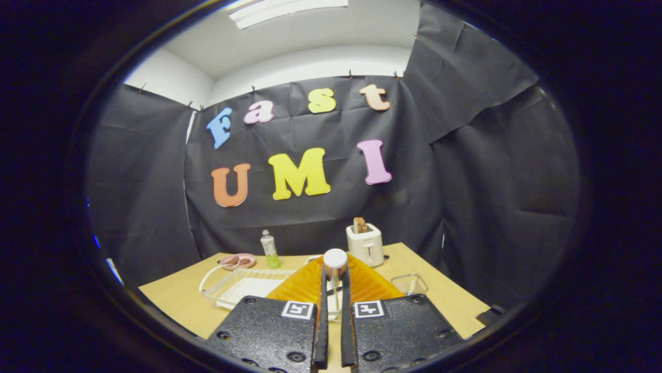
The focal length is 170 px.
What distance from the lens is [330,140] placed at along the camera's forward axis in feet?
3.27

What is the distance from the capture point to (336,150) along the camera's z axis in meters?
0.99

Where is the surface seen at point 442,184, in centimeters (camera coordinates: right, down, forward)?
(67.2, -4.4, 88.9)

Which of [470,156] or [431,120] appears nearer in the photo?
[470,156]

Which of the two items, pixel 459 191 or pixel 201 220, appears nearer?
pixel 459 191

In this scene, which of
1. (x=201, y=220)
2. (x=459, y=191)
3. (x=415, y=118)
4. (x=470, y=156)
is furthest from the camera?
(x=415, y=118)

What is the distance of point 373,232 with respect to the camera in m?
0.61

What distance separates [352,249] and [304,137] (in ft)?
2.60

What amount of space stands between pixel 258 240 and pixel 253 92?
1277 mm

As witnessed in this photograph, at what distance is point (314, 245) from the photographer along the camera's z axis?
90.1 cm

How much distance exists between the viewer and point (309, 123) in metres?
1.00

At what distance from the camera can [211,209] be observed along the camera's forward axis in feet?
2.82

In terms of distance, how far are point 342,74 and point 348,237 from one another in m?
1.42

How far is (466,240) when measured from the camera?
639 mm

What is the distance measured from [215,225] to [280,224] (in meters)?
0.47

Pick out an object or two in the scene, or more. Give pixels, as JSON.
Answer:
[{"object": "spoon", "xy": [335, 261]}]

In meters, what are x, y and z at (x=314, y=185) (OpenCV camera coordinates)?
(-0.121, -0.030, 0.951)

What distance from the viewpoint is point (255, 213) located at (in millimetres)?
901
